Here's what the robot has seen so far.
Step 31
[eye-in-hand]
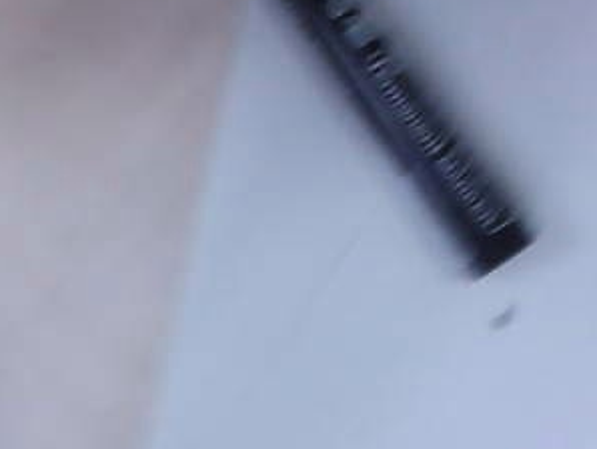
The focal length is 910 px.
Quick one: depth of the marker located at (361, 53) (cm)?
23.2cm.

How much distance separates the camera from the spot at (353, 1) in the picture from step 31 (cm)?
I'd say 23.9cm.

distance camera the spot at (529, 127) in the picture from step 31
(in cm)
24.2cm or so.

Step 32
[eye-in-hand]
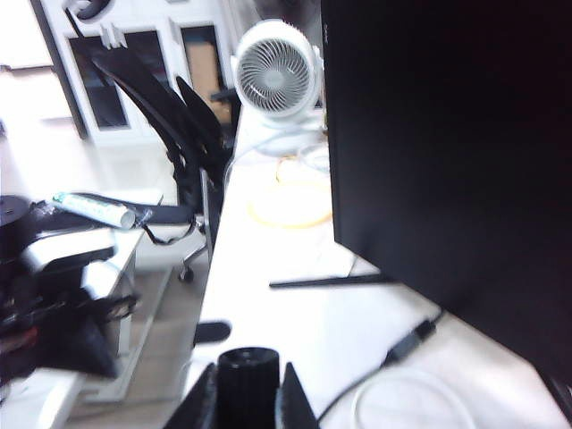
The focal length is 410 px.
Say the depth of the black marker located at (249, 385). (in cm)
About 8.5cm.

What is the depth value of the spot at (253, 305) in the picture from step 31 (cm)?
Approximately 23.5cm.

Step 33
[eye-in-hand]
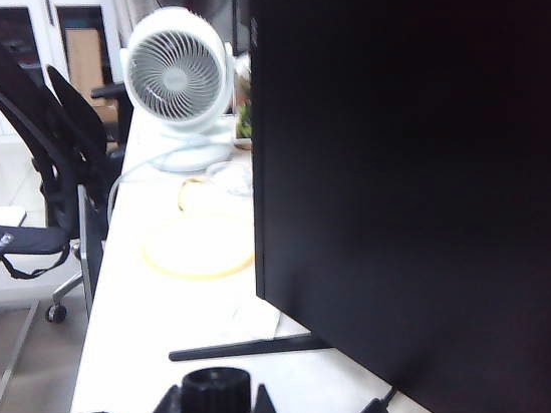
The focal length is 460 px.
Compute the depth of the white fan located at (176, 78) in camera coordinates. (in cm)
Estimated at 91.9cm.

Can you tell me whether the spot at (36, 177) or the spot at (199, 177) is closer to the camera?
I'd say the spot at (199, 177).

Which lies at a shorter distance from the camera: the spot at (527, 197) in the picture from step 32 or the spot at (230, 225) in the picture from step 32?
Going with the spot at (527, 197) in the picture from step 32.

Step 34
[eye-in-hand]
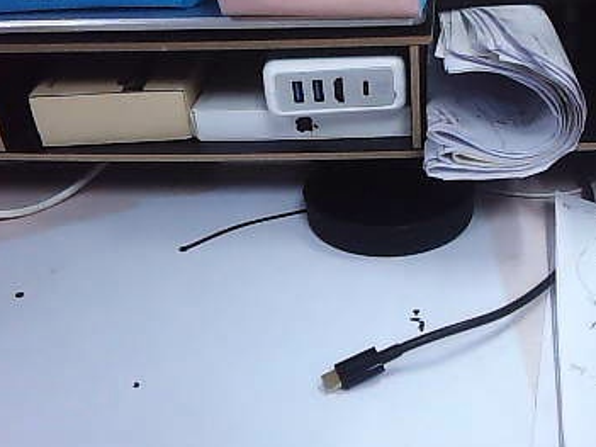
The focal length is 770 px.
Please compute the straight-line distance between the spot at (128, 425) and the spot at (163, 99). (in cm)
About 19.4cm apart.

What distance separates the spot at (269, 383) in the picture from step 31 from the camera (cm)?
I'd say 23.1cm.

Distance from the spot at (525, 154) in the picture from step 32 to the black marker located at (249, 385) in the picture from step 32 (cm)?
Approximately 33.7cm.

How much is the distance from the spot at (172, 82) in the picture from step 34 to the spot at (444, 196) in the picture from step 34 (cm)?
That's roughly 16.8cm.

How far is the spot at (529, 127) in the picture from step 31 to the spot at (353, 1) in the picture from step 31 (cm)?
Looks like 5.7cm.

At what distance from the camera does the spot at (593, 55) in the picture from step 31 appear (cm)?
Looks like 24.5cm.

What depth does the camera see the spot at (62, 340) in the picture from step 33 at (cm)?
149.9cm from the camera.

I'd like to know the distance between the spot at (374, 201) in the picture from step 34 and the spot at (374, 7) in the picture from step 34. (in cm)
10.5cm or so.

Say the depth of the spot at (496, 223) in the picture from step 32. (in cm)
The depth is 39.1cm.

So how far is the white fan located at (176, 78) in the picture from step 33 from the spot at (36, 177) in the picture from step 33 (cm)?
~201.1cm

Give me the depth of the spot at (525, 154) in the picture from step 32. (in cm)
About 34.0cm.

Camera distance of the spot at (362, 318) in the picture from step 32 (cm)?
56.8cm or so.

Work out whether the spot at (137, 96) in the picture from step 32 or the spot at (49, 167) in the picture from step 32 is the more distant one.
It's the spot at (49, 167) in the picture from step 32.

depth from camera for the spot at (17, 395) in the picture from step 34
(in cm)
The spot at (17, 395) in the picture from step 34 sits about 34.9cm away.

